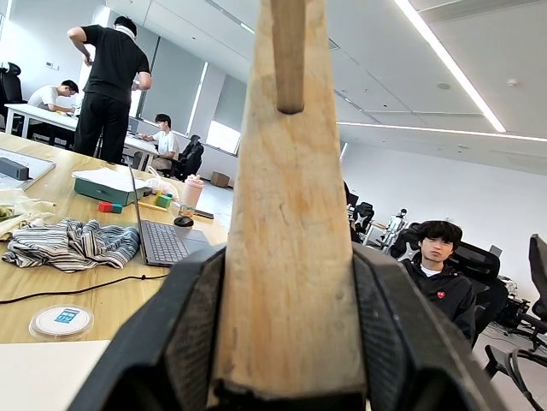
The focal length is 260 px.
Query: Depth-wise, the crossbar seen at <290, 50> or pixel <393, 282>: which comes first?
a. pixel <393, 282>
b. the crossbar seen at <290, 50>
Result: a.
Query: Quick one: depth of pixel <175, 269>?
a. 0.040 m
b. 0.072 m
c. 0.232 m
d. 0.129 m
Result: b.
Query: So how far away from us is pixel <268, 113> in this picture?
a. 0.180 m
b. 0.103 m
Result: b.
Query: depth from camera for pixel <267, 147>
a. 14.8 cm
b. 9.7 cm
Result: b.
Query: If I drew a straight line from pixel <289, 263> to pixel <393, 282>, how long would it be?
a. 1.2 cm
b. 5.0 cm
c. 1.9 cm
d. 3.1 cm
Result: d.
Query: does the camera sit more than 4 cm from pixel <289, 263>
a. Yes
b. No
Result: a.
